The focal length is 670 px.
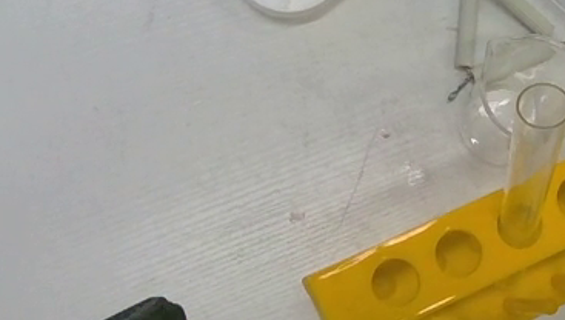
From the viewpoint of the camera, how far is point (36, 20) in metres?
0.422

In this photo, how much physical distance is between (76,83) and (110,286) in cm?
11.8

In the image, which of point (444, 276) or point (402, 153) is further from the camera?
point (402, 153)

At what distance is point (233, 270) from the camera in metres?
0.387

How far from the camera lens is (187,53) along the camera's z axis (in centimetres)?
41.4

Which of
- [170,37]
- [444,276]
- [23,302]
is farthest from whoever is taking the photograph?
[170,37]

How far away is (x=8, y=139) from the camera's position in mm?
409

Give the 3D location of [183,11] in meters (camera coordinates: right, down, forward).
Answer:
(-0.055, -0.086, 0.419)

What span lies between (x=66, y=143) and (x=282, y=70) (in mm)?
130

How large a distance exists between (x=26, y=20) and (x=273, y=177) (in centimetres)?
16.7

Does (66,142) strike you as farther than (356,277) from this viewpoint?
Yes

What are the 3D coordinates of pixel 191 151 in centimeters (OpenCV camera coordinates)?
(-5.1, -0.4, 40.2)

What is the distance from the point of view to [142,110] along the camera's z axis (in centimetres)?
40.9

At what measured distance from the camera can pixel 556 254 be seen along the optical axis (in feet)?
1.053

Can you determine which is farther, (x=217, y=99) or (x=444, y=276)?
(x=217, y=99)

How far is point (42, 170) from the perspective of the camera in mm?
405

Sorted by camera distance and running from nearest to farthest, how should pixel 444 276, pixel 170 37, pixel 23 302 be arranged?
pixel 444 276 < pixel 23 302 < pixel 170 37

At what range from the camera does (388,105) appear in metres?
0.402

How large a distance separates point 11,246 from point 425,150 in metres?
0.241

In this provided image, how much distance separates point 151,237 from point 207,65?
0.346 ft

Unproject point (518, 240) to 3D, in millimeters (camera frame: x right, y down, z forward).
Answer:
(108, 36, 292)

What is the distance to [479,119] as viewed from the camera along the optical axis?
15.58 inches

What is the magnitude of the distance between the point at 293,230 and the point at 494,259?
13.3 centimetres
